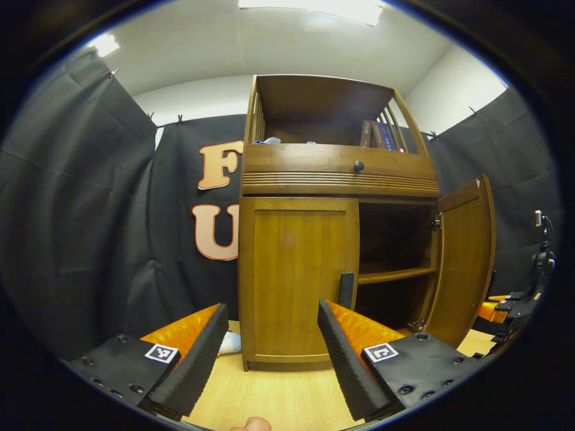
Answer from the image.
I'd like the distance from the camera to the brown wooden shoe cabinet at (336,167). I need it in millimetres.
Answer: 458 mm
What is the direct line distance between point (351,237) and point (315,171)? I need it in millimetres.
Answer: 202 mm
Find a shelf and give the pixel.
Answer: (393,276)
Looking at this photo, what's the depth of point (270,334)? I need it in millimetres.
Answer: 401 mm
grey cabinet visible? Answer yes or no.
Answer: No
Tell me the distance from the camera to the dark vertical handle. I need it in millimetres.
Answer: 385 mm
